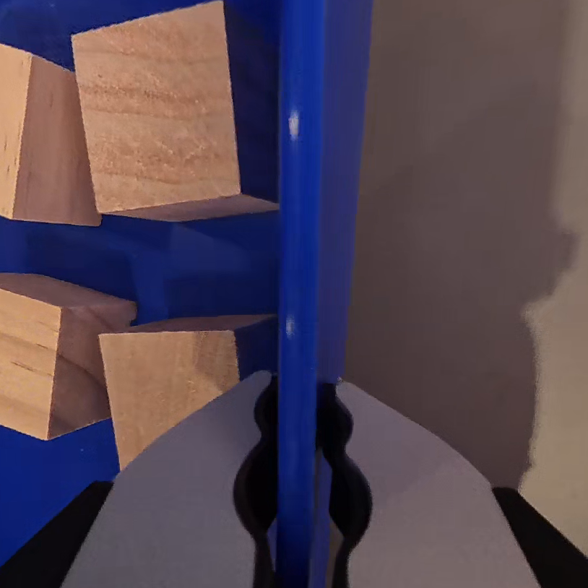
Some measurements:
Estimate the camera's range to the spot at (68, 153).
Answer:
I'd estimate 16.8 centimeters.
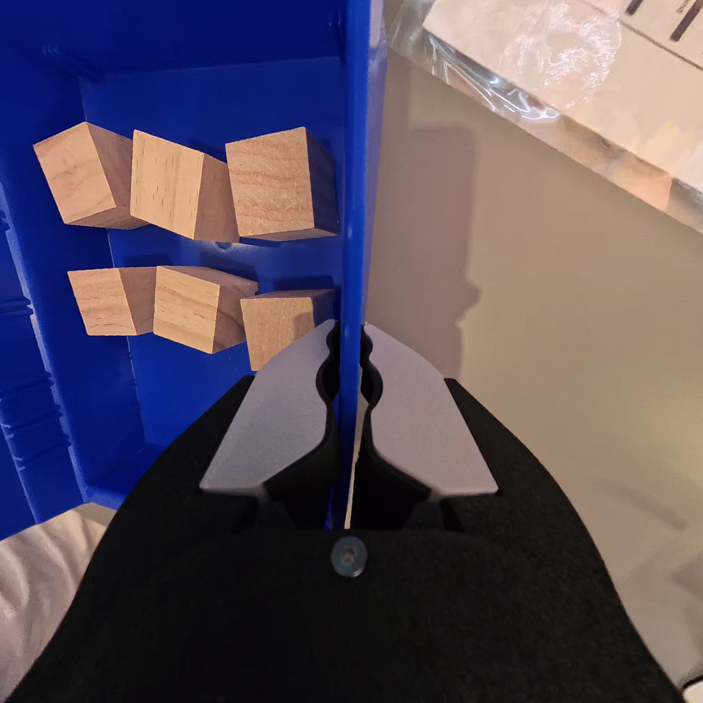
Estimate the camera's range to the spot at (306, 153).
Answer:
I'd estimate 12.0 centimeters.
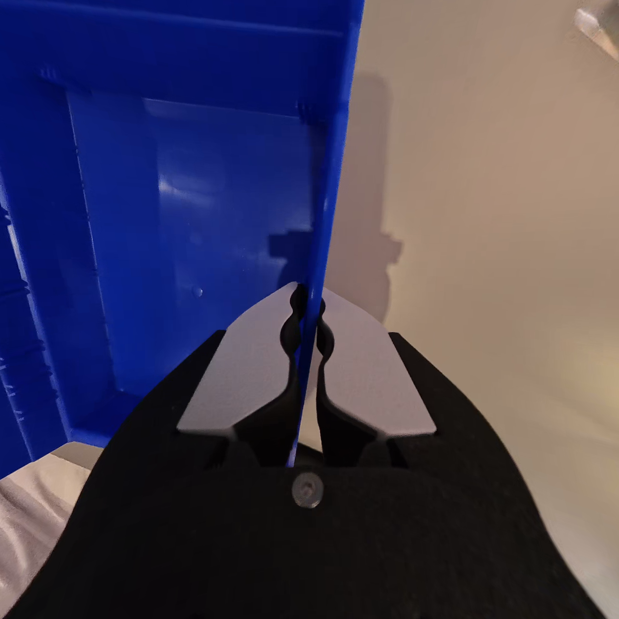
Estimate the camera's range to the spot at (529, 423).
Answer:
I'd estimate 22.4 centimeters.
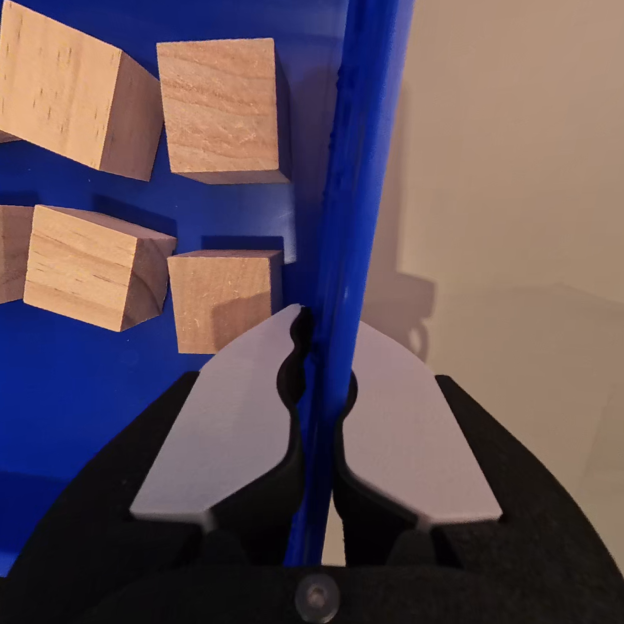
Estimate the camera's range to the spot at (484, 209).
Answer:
I'd estimate 17.0 centimeters.
